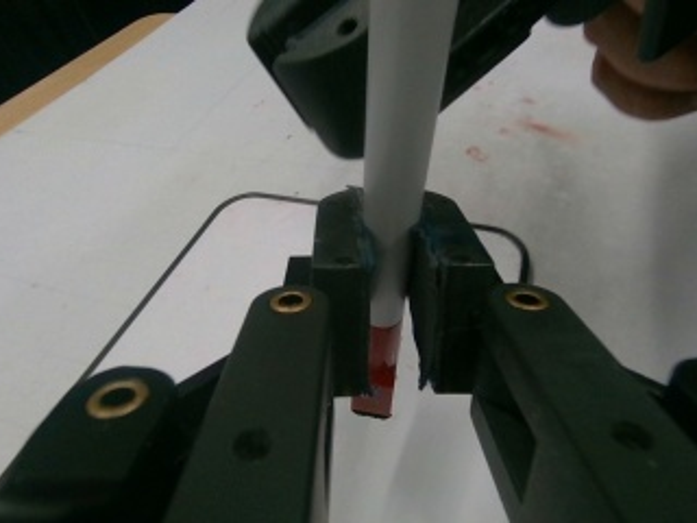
Of pixel column 578, row 68 and the marker at pixel column 397, row 164, which is a longer way from the camera? Answer in a sentence.
Answer: Pixel column 578, row 68 is deeper.
Estimate how far from the lens pixel column 582, row 92 is. Tell me briefly.
Answer: Looks like 29.8 cm.
Looking at this photo, what's the depth of pixel column 240, row 171? Tell me briefly.
Answer: Around 28.6 cm.
How long would a straight line from the marker at pixel column 397, row 164 to pixel column 166, row 166 be? Tell me briefly.
Answer: About 25.1 cm, straight-line.
I need to know: is pixel column 600, row 216 nearer the camera than pixel column 166, row 166 is? Answer yes or no.
Answer: yes
